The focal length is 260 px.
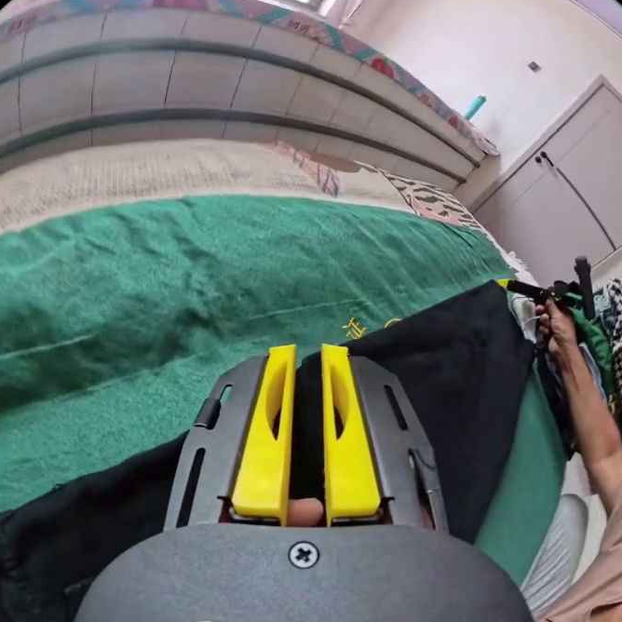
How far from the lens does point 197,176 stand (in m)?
0.52

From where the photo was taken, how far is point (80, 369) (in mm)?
236

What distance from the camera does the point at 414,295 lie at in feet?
1.92

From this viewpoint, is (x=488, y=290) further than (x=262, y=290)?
Yes

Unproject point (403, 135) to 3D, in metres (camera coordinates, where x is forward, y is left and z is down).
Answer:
(1.803, -0.720, -1.423)

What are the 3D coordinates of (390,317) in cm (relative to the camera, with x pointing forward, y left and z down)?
(50.5, -15.7, 0.9)

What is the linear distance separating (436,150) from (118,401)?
289.1 cm

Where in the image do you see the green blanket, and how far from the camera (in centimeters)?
[95, 300], 26.9 centimeters

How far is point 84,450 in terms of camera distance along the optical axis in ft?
0.63

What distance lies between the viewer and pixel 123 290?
0.29 m

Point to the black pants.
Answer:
(458,384)

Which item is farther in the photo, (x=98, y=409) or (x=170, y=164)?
(x=170, y=164)

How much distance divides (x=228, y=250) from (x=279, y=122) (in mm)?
1296

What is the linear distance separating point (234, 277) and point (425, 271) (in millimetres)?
509

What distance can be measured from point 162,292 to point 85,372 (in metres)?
0.14

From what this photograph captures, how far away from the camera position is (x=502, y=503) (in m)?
0.38

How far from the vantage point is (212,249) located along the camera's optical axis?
1.260 ft

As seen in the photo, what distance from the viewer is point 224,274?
37.4 cm

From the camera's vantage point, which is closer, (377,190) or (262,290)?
(262,290)
